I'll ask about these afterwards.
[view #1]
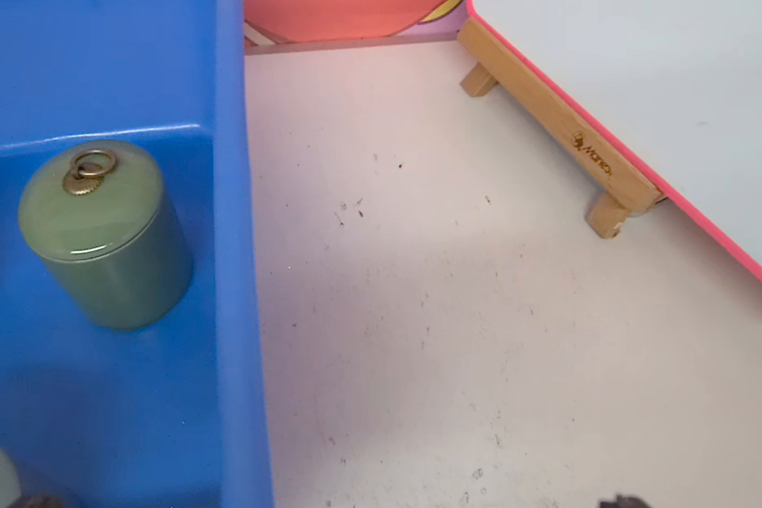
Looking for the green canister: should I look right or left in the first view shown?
left
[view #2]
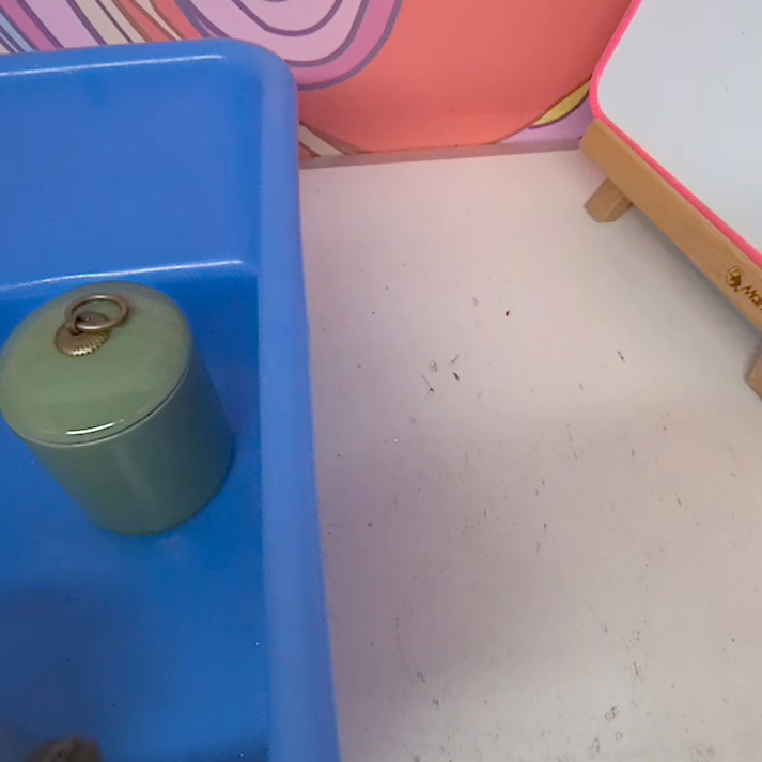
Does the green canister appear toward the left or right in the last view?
left
